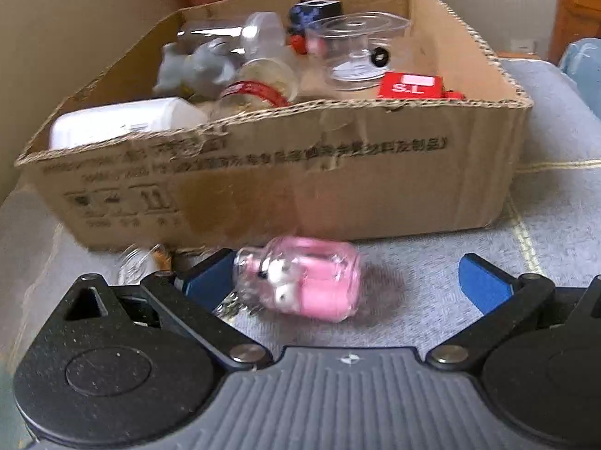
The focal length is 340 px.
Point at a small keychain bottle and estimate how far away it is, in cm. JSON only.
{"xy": [306, 277], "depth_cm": 12.4}
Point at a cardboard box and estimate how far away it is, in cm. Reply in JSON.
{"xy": [357, 165], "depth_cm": 12.6}
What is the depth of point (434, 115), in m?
0.11
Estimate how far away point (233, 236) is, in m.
0.15
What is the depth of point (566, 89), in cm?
26.3
